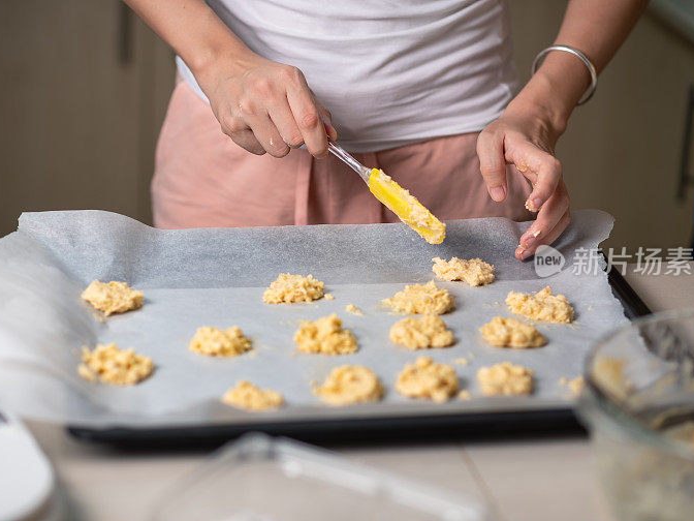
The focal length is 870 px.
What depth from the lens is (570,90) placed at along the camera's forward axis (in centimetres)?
133

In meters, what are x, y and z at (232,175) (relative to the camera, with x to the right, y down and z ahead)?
(-0.18, -0.13, 1.35)

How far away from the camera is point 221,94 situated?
1159 mm

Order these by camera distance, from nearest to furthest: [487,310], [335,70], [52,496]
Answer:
[52,496], [487,310], [335,70]

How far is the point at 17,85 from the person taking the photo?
97.3 inches

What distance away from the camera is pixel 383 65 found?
1.29 metres

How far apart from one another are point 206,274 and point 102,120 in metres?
1.61

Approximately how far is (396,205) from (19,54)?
170 cm

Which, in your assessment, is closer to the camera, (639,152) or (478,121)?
(478,121)

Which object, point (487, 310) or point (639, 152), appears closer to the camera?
point (487, 310)

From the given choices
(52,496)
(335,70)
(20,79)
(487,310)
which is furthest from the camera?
(20,79)

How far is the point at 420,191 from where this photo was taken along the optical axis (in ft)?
4.44

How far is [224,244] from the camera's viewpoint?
119 centimetres

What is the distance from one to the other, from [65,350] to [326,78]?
0.59 metres

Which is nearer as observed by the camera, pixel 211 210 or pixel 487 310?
pixel 487 310

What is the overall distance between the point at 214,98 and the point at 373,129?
26cm

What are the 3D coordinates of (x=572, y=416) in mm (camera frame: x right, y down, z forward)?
(205, 141, 792)

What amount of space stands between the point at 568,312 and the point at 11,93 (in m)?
1.94

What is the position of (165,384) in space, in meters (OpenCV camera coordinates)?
(-0.18, 0.12, 0.87)

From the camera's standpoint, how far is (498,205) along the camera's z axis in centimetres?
138

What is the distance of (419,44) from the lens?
1296mm

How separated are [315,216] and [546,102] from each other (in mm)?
386

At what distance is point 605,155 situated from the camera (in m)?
2.89
